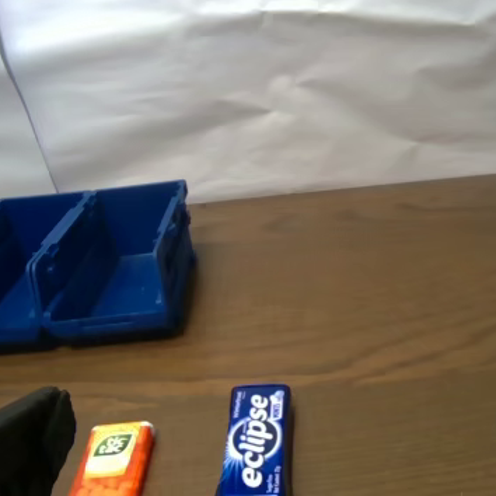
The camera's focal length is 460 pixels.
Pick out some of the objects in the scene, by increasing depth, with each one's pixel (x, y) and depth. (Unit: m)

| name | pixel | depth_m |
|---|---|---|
| blue eclipse gum pack | [259, 433] | 0.266 |
| orange tic tac box | [116, 457] | 0.267 |
| blue plastic bin | [121, 262] | 0.496 |

